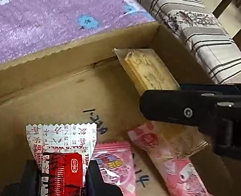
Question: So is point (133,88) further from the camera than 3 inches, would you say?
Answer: Yes

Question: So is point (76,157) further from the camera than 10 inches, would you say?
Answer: No

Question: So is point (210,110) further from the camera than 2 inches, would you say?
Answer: Yes

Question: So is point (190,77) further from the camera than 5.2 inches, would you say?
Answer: Yes

